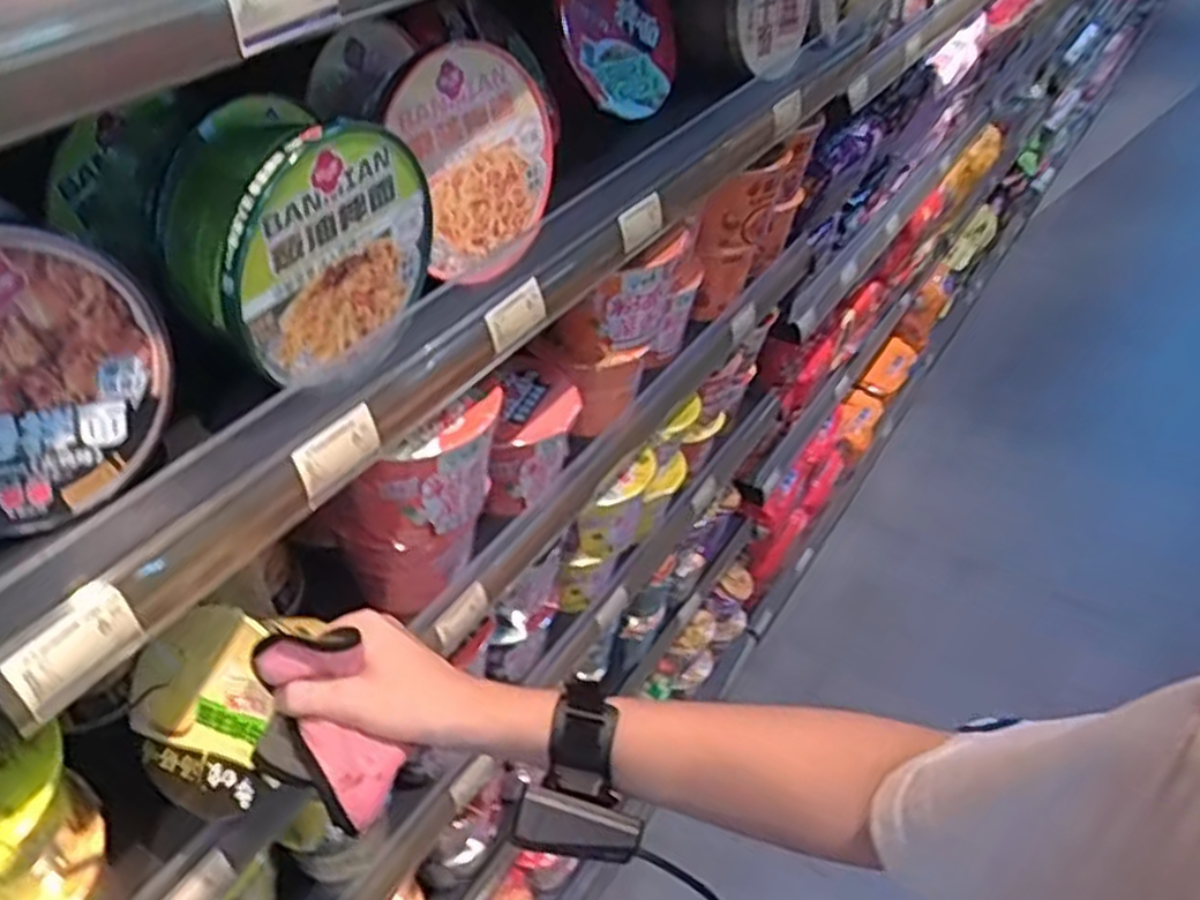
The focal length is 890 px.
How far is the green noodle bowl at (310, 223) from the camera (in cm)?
54.7
